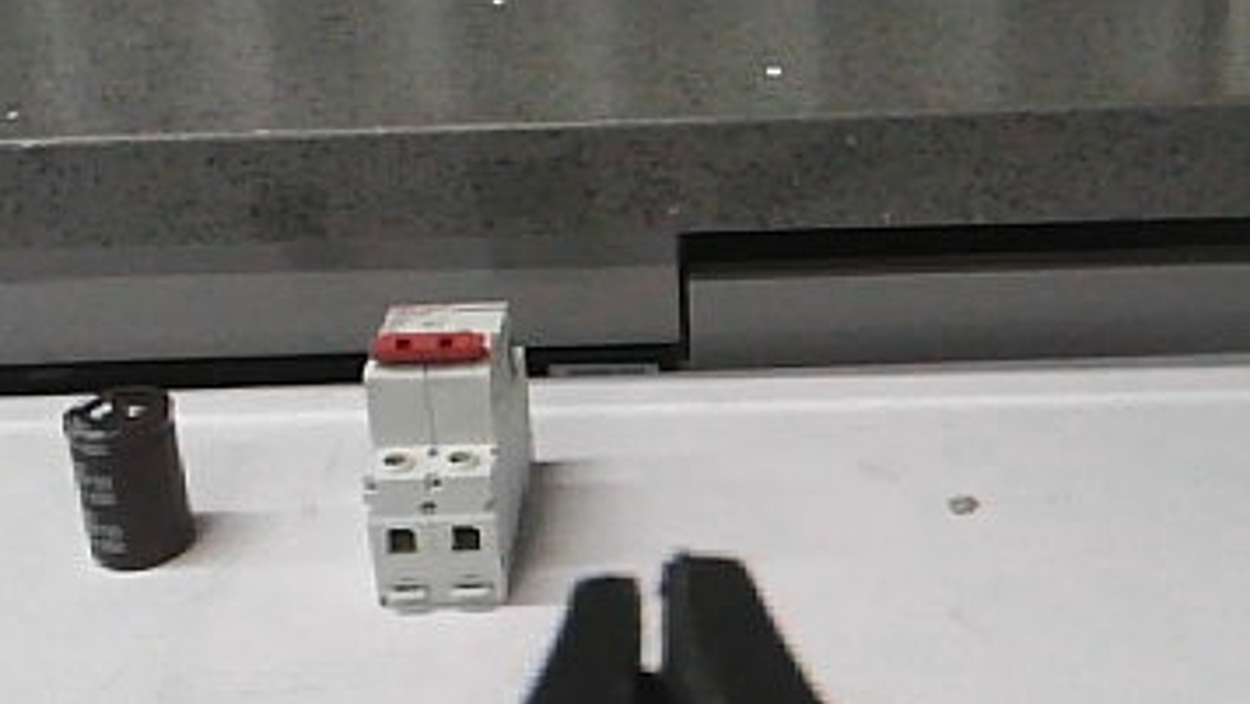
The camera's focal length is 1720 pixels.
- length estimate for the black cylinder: 2.1 inches.
